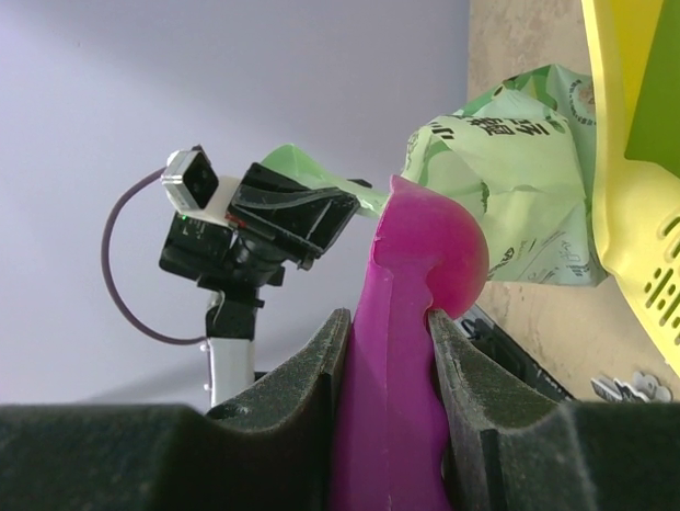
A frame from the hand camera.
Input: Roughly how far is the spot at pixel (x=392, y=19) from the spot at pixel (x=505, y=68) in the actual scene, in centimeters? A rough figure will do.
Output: approx. 31 cm
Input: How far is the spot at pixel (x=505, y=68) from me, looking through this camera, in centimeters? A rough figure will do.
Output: approx. 66 cm
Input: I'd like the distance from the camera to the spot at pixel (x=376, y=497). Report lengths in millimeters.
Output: approx. 80 mm
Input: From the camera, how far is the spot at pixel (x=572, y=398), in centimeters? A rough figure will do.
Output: approx. 49 cm
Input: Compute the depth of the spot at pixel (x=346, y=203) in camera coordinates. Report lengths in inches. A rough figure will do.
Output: approx. 17 in
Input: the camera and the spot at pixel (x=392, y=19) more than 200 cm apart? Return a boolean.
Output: false
